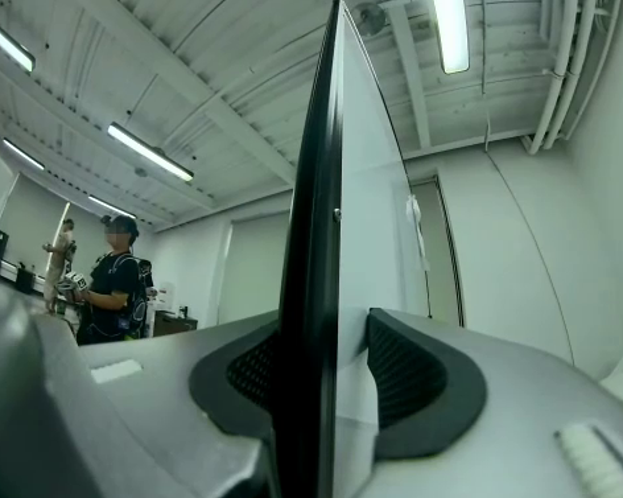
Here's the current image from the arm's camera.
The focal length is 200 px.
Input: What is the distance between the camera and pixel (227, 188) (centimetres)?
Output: about 285.5 centimetres
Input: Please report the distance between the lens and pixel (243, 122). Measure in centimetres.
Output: about 161.6 centimetres
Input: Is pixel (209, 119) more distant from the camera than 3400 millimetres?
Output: no
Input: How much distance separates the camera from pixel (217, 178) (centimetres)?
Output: about 264.0 centimetres
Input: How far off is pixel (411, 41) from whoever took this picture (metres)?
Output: about 0.681 metres
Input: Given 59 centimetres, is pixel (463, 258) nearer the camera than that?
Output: no
